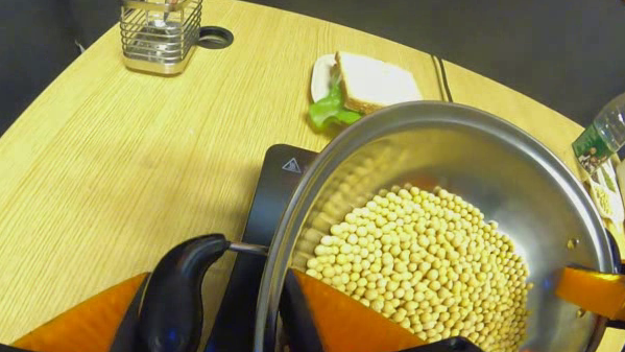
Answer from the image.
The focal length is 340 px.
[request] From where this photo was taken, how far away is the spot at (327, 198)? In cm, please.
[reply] 17.1cm
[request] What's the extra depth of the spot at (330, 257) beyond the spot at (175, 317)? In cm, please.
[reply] 7.5cm
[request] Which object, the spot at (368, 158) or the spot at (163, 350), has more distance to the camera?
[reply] The spot at (368, 158)
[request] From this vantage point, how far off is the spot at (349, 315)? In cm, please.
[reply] 10.7cm
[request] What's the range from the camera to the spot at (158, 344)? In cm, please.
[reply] 8.9cm
